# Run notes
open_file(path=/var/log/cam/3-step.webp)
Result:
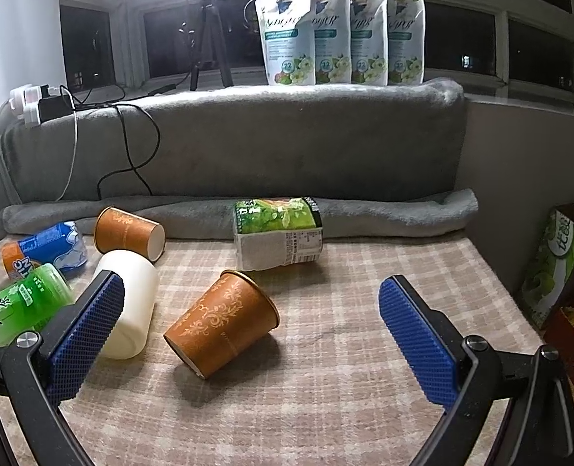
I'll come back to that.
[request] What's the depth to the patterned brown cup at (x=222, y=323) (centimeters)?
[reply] Measured from the camera, the patterned brown cup at (x=222, y=323) is 23.6 cm away.
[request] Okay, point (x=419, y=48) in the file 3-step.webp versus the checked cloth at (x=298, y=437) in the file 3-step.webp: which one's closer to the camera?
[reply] From the camera's viewpoint, the closer of point (x=419, y=48) in the file 3-step.webp and the checked cloth at (x=298, y=437) in the file 3-step.webp is the checked cloth at (x=298, y=437) in the file 3-step.webp.
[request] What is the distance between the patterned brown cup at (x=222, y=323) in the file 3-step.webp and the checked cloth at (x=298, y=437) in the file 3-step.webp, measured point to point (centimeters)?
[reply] The real-world distance between the patterned brown cup at (x=222, y=323) in the file 3-step.webp and the checked cloth at (x=298, y=437) in the file 3-step.webp is approximately 11.1 cm.
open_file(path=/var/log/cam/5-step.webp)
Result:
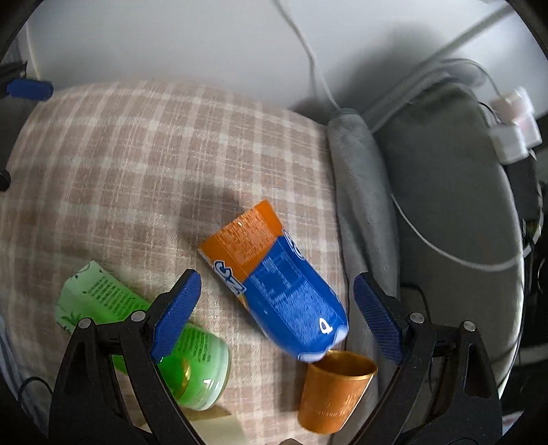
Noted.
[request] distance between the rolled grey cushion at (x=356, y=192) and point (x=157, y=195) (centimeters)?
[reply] Taking depth into account, the rolled grey cushion at (x=356, y=192) and point (x=157, y=195) are 20.3 cm apart.
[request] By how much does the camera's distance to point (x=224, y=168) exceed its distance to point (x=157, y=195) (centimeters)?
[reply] Relative to the camera, point (x=224, y=168) is deeper than point (x=157, y=195) by 3.5 cm.
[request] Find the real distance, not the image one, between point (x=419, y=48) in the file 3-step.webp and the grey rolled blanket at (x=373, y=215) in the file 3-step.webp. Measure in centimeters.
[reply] Straight-line distance, point (x=419, y=48) in the file 3-step.webp to the grey rolled blanket at (x=373, y=215) in the file 3-step.webp: 31.2 cm.
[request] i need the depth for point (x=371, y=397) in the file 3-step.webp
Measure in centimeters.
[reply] The camera is separated from point (x=371, y=397) in the file 3-step.webp by 22.2 cm.
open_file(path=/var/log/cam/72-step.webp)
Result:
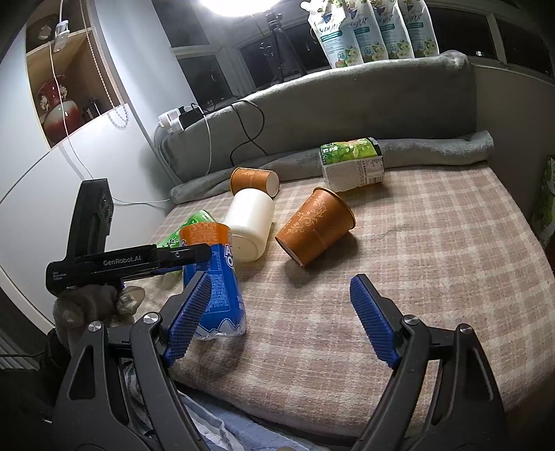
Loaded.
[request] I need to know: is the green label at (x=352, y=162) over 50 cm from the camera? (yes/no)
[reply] No
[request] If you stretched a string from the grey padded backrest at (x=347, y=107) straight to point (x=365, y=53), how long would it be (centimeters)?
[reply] Straight-line distance, the grey padded backrest at (x=347, y=107) to point (x=365, y=53): 18.0 cm.
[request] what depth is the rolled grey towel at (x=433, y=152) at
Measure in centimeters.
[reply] Measured from the camera, the rolled grey towel at (x=433, y=152) is 28.8 cm away.
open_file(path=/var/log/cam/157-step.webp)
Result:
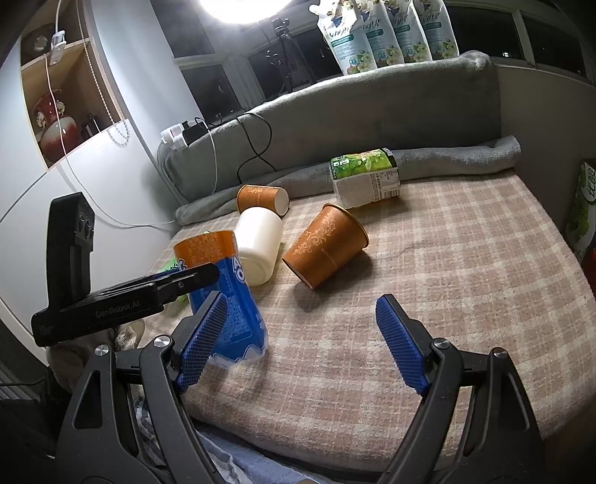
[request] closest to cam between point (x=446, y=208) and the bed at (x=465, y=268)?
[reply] Of the bed at (x=465, y=268) and point (x=446, y=208), the one nearer the lens is the bed at (x=465, y=268).
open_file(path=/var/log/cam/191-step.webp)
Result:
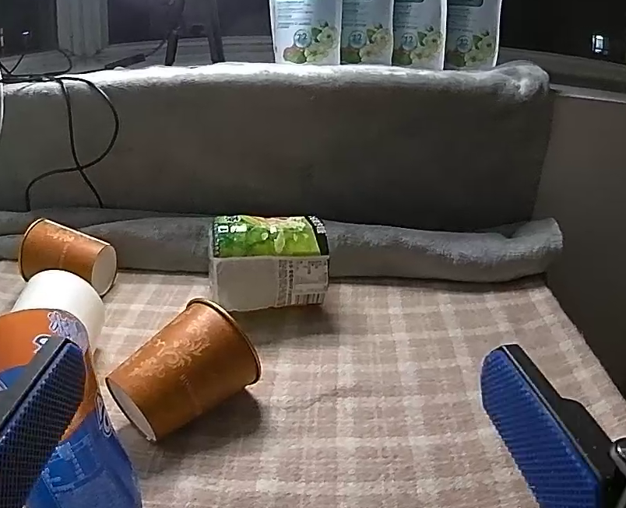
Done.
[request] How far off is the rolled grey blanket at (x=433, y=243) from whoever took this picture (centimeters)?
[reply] From the viewpoint of this photo, the rolled grey blanket at (x=433, y=243) is 45.2 cm away.
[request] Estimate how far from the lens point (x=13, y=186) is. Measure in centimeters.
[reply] Point (x=13, y=186) sits 49.2 cm from the camera.
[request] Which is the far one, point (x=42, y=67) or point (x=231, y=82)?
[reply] Measured from the camera, the farther of point (x=42, y=67) and point (x=231, y=82) is point (x=42, y=67).
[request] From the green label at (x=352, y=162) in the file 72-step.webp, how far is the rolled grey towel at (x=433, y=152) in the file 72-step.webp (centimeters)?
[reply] Taking depth into account, the green label at (x=352, y=162) in the file 72-step.webp and the rolled grey towel at (x=433, y=152) in the file 72-step.webp are 16.2 cm apart.
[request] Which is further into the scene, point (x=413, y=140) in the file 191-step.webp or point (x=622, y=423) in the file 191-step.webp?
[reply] Between point (x=413, y=140) in the file 191-step.webp and point (x=622, y=423) in the file 191-step.webp, the one lying at greater depth is point (x=413, y=140) in the file 191-step.webp.
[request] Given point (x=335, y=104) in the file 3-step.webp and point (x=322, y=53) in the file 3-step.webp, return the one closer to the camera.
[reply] The nearer to the camera, of point (x=335, y=104) in the file 3-step.webp and point (x=322, y=53) in the file 3-step.webp, is point (x=335, y=104) in the file 3-step.webp.
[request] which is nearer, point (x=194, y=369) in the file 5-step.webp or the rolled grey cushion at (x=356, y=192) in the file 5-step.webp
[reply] Out of point (x=194, y=369) in the file 5-step.webp and the rolled grey cushion at (x=356, y=192) in the file 5-step.webp, closest to the camera is point (x=194, y=369) in the file 5-step.webp.
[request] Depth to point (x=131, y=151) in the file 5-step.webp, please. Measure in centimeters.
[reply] The z-distance from the camera to point (x=131, y=151) in the file 5-step.webp is 16.0 cm.
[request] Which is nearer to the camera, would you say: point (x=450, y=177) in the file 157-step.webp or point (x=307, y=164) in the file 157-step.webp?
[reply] Checking point (x=450, y=177) in the file 157-step.webp against point (x=307, y=164) in the file 157-step.webp, the one with less depth is point (x=450, y=177) in the file 157-step.webp.
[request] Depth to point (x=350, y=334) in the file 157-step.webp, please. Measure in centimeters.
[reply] In camera coordinates, point (x=350, y=334) in the file 157-step.webp has a depth of 19.8 cm.
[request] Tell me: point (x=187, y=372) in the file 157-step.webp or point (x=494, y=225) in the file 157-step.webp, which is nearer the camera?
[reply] In the depth comparison of point (x=187, y=372) in the file 157-step.webp and point (x=494, y=225) in the file 157-step.webp, the closer one is point (x=187, y=372) in the file 157-step.webp.
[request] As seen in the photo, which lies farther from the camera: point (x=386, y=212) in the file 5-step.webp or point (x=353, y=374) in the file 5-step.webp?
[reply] Between point (x=386, y=212) in the file 5-step.webp and point (x=353, y=374) in the file 5-step.webp, the object deeper in the scene is point (x=386, y=212) in the file 5-step.webp.
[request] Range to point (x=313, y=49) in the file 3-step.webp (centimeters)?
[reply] The scene depth at point (x=313, y=49) in the file 3-step.webp is 43.7 cm.
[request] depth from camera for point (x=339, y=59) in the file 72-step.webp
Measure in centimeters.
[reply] Point (x=339, y=59) in the file 72-step.webp sits 37.7 cm from the camera.
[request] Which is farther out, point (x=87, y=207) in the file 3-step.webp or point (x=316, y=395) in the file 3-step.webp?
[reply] When point (x=87, y=207) in the file 3-step.webp and point (x=316, y=395) in the file 3-step.webp are compared by camera distance, the farther is point (x=87, y=207) in the file 3-step.webp.
